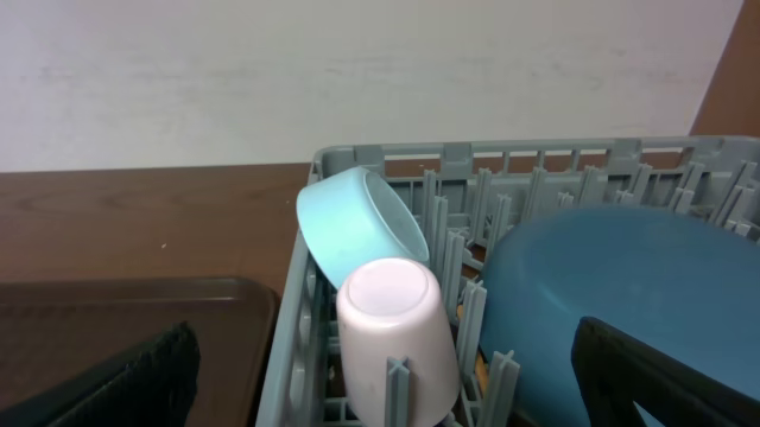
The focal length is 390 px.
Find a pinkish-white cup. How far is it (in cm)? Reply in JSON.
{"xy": [392, 314], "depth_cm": 19.5}
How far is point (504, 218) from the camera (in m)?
0.33
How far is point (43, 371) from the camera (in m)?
0.28
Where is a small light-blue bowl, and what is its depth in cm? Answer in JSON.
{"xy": [360, 229], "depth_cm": 25.0}
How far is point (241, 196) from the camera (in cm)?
52.0
